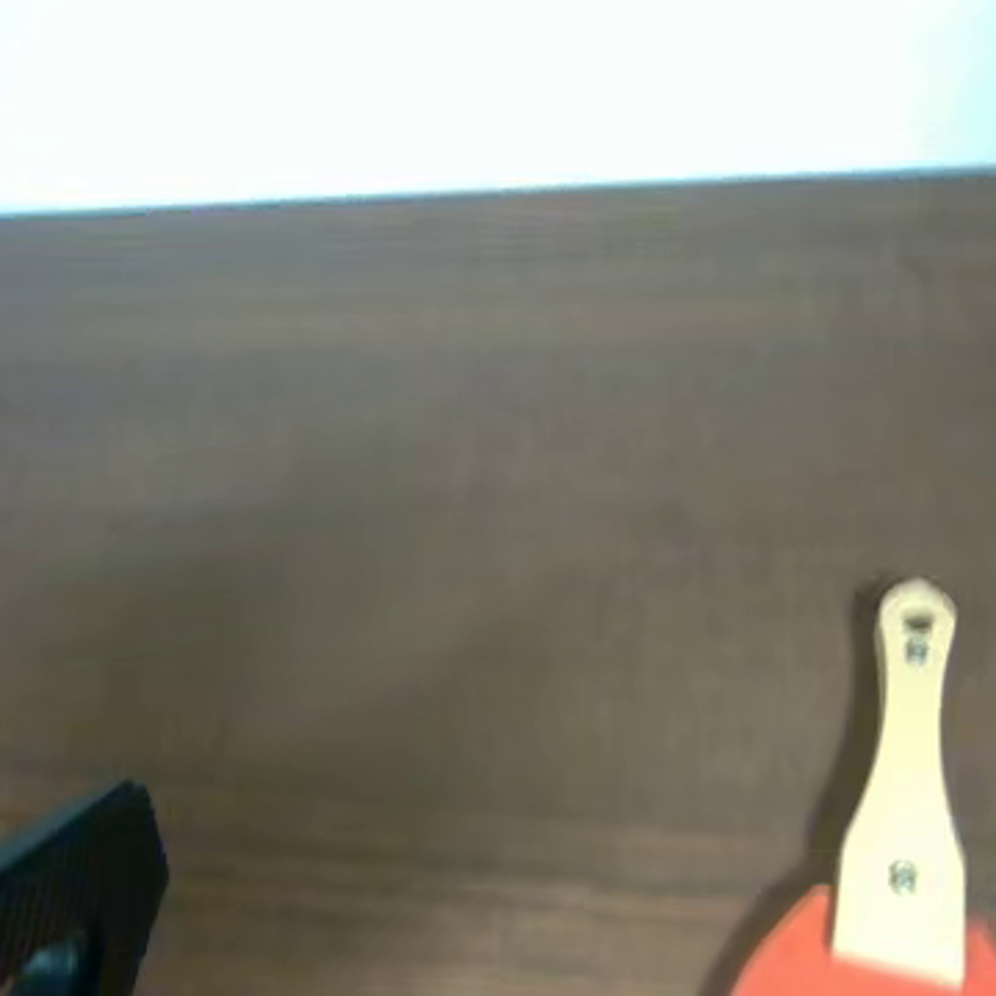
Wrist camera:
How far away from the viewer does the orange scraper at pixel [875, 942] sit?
9.6 in
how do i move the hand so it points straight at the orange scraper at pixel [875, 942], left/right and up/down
3.1 in to the right; 5.5 in down
